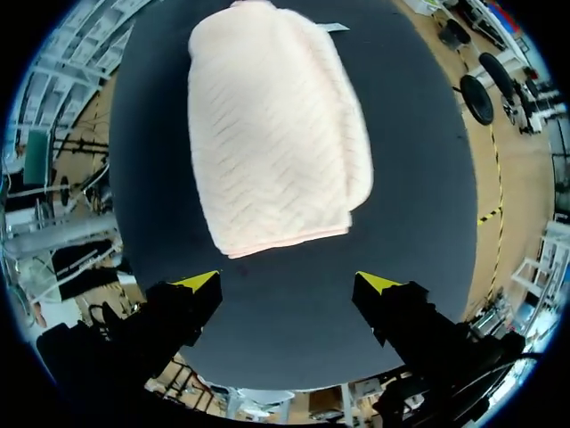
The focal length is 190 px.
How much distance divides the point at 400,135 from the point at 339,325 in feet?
0.975

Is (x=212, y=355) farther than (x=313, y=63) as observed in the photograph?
Yes

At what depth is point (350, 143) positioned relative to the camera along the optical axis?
0.689 ft

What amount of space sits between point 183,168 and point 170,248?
13.2 cm

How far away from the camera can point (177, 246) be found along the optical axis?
0.856 feet

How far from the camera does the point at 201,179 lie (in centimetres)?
20.4

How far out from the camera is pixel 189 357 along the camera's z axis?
305 mm

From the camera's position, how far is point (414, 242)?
224mm

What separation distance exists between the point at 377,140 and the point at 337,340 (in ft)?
1.030

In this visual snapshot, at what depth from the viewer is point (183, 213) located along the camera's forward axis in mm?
252

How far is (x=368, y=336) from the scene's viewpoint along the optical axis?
25.0 cm

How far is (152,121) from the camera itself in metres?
0.239

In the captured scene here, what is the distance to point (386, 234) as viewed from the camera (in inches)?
8.95

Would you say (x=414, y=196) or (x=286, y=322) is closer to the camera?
(x=414, y=196)

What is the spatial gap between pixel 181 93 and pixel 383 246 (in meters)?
0.392

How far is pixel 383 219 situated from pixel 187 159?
0.288 meters

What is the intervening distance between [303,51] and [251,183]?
0.671 ft

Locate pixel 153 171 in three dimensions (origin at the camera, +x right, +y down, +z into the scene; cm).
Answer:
(-22.7, -6.6, 24.9)

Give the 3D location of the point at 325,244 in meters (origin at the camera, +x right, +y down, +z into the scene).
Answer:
(0.047, 0.043, 0.237)

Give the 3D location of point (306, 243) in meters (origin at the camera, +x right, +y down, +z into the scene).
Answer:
(0.023, 0.042, 0.239)
